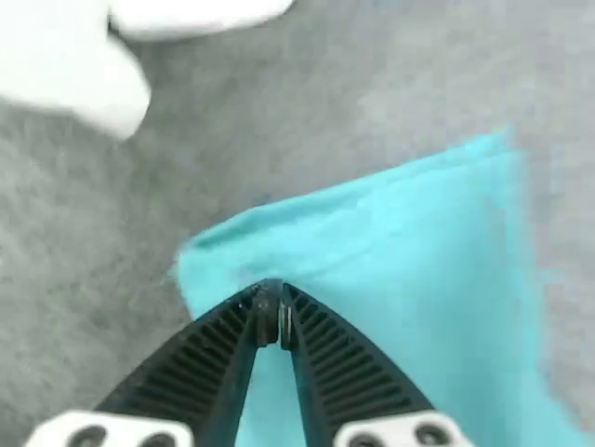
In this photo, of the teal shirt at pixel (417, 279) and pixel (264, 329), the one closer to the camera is pixel (264, 329).
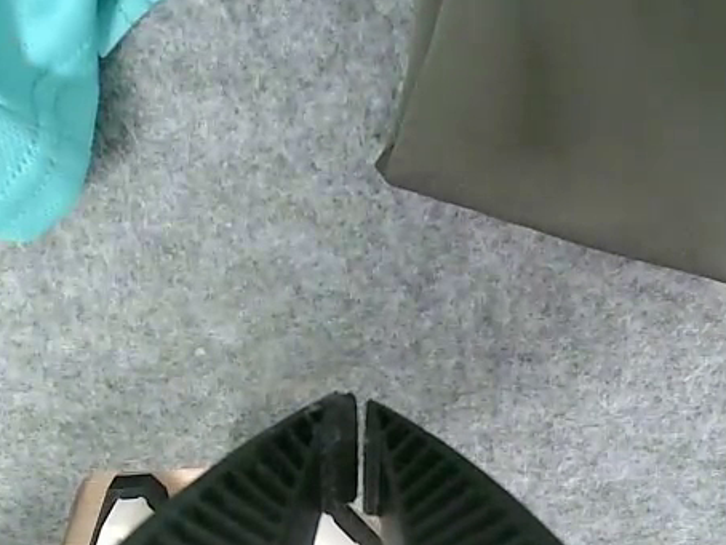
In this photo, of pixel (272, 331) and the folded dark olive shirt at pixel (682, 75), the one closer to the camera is the folded dark olive shirt at pixel (682, 75).
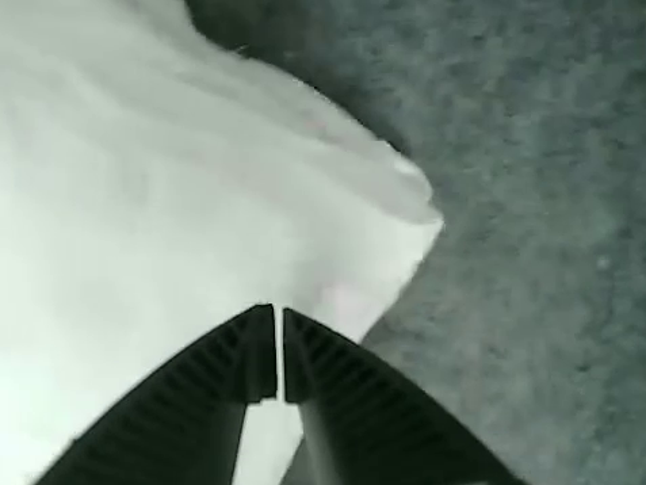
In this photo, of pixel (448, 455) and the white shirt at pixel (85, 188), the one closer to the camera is pixel (448, 455).
